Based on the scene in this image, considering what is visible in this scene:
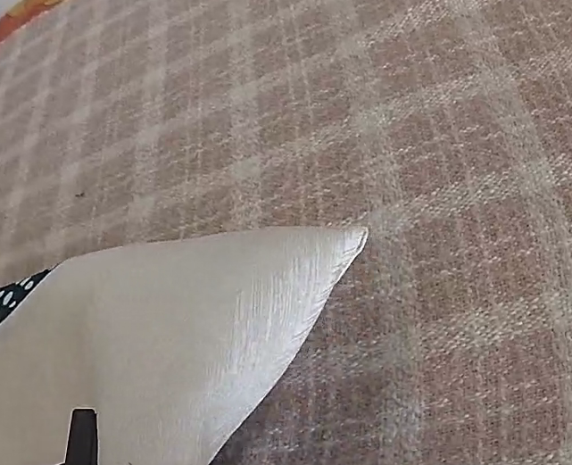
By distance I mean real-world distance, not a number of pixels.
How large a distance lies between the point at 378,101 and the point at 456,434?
109 millimetres

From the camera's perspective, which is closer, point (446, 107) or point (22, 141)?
point (446, 107)

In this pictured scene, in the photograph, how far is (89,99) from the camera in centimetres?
27.1

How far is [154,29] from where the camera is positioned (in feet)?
0.898

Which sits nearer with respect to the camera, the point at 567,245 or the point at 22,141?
the point at 567,245

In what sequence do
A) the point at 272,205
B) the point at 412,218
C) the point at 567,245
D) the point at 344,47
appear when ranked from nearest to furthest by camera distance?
1. the point at 567,245
2. the point at 412,218
3. the point at 272,205
4. the point at 344,47

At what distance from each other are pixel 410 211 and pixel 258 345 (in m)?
0.067

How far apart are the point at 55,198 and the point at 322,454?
0.575 feet

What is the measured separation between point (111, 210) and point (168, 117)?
0.048 metres

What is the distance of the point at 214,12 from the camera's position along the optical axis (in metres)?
0.255

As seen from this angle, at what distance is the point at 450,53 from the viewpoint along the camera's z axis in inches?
7.16

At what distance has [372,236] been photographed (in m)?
0.161

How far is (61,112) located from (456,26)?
0.208m

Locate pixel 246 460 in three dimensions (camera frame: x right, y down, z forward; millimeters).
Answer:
(-8, 62, 143)

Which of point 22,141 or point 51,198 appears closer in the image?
point 51,198

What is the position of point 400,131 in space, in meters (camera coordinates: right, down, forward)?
(0.038, -0.032, 0.175)

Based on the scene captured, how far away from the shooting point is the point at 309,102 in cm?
19.8

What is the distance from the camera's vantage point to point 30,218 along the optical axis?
0.803 ft

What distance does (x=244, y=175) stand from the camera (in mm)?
194

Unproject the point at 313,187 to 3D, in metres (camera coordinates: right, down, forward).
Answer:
(0.009, -0.014, 0.178)

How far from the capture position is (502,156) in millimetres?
156

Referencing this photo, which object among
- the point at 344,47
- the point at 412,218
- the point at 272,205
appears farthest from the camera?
the point at 344,47

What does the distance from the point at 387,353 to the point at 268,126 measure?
97mm
